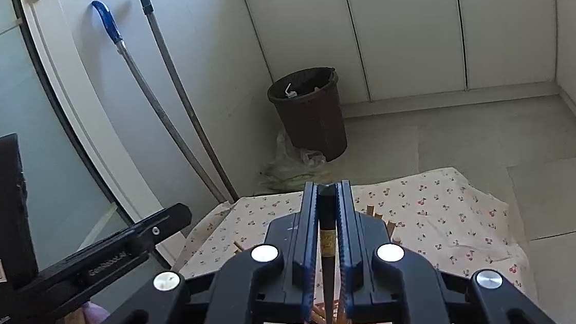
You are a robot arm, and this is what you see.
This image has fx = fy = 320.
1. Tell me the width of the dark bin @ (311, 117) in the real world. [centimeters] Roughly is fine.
The dark bin @ (311, 117): about 21 cm.
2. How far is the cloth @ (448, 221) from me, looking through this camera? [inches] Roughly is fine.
19 in, roughly.
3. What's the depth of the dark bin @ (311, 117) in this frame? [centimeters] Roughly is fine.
The camera is 106 cm from the dark bin @ (311, 117).
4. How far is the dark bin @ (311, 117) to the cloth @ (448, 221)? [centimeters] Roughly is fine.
Around 65 cm.
